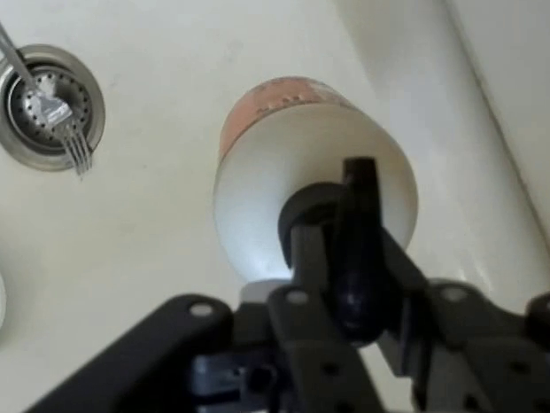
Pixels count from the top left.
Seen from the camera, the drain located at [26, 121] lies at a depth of 22.7 in.
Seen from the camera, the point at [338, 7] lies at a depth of 13.2 in.
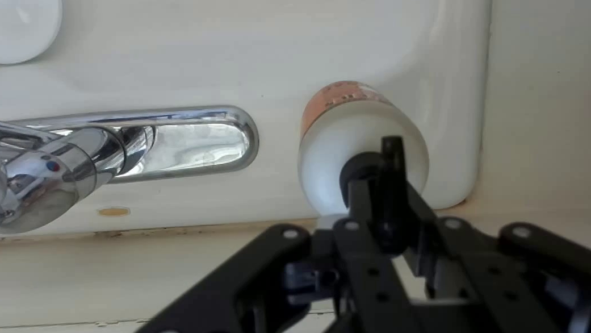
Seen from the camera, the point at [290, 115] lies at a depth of 13.4 in.
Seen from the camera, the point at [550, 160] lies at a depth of 13.9 in.
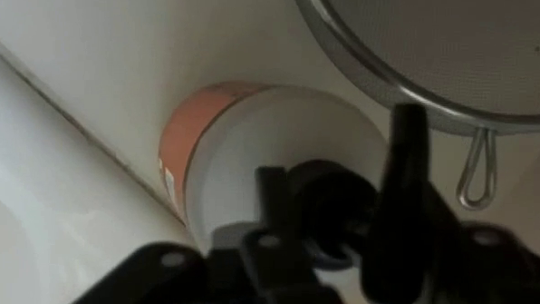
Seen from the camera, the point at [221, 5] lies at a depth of 11.9 in.
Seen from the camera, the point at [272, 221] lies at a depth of 5.4 in.
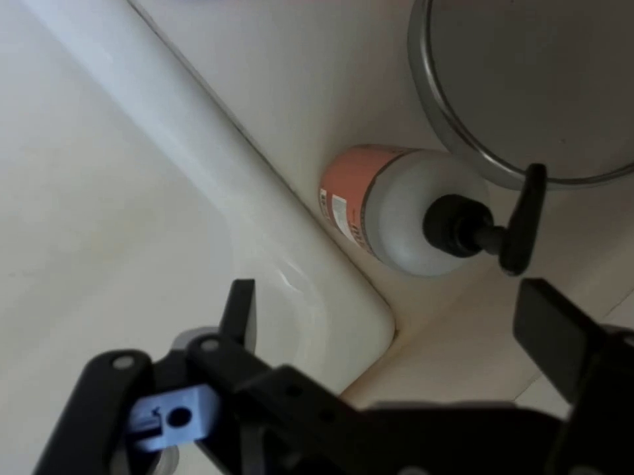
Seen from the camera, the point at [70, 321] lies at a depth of 19.7 in.
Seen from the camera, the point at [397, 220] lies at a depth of 9.6 in.
